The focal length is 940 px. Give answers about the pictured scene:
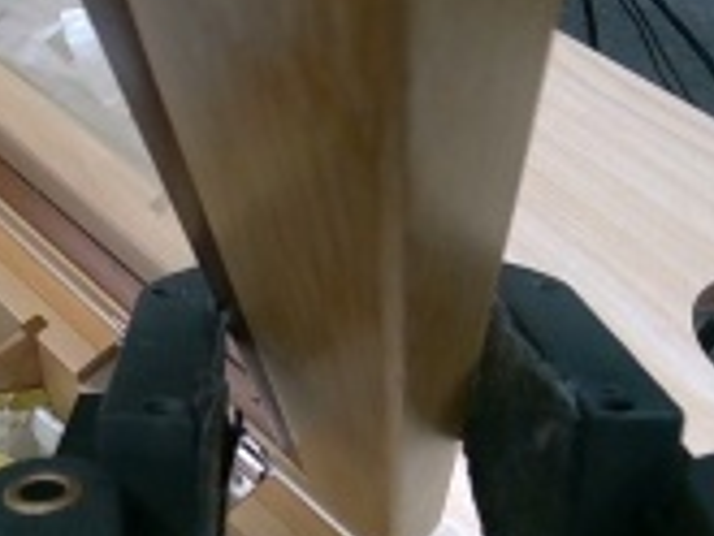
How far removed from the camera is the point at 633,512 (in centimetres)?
7.6

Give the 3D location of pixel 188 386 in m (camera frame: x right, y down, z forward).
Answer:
(-0.014, 0.010, 0.075)

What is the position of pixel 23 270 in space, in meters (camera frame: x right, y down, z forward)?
(-0.066, 0.000, 0.181)

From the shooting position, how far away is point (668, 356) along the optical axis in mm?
296

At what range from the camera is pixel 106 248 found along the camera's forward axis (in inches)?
7.22

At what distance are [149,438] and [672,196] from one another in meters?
0.30

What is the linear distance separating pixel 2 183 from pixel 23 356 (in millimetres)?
39

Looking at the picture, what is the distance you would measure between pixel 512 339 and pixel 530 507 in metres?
0.01

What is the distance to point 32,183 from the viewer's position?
0.19 meters

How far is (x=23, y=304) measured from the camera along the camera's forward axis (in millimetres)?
177

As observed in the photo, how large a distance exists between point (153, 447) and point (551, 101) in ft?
1.04

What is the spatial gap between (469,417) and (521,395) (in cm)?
1.5

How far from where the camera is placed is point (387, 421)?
8.3 centimetres

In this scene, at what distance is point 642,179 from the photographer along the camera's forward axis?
34.5 cm

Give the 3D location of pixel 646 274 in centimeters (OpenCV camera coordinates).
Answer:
(9.3, 0.2, 31.6)

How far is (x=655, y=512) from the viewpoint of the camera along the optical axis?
7.6 centimetres

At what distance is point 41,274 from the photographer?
18.2 centimetres
